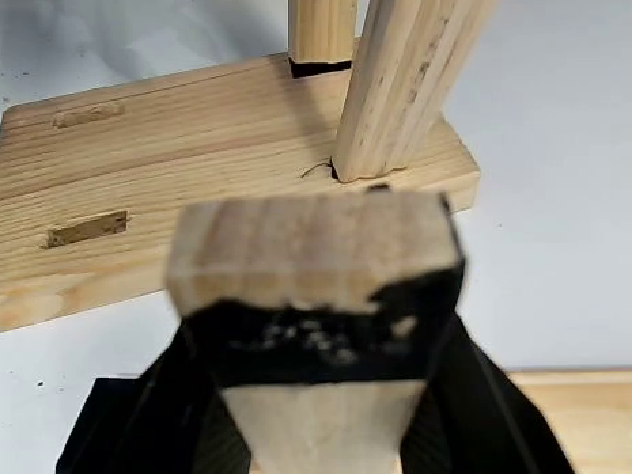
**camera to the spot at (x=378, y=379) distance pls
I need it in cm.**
about 6.1cm

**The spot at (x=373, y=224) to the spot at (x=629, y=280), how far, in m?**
about 0.190m

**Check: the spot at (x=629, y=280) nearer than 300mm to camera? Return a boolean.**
true

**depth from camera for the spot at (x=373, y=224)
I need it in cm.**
about 5.6cm

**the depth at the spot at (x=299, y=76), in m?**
about 0.254m

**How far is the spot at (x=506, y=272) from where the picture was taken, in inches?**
about 7.5in

